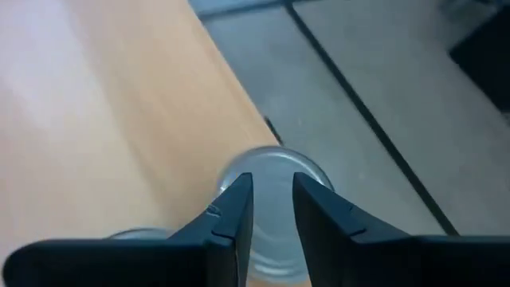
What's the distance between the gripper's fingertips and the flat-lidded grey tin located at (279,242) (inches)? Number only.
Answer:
2.3
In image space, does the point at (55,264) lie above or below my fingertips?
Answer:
below
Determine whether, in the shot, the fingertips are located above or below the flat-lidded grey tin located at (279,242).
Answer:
above
